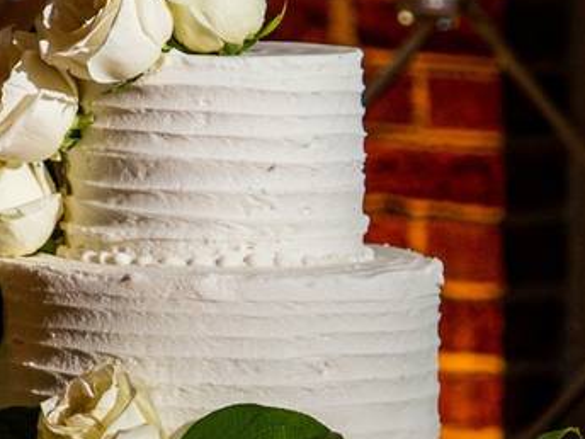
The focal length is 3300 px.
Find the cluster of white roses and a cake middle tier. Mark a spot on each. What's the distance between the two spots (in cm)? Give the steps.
Cluster of white roses: pixel (94, 51), depth ~ 170.6 cm
Cake middle tier: pixel (244, 349), depth ~ 171.6 cm
Offset across the image ~ 17.3 cm
Depth offset = 171.6 - 170.6 = 1.0 cm
Total distance = sqrt(offset across the image**2 + depth offset**2) = sqrt(17.3**2 + 1.0**2) = 17.3 cm
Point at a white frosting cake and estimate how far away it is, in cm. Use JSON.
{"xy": [249, 325], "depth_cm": 171.8}
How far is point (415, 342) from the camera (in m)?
1.79
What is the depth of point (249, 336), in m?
1.72
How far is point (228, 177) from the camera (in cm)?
175.7
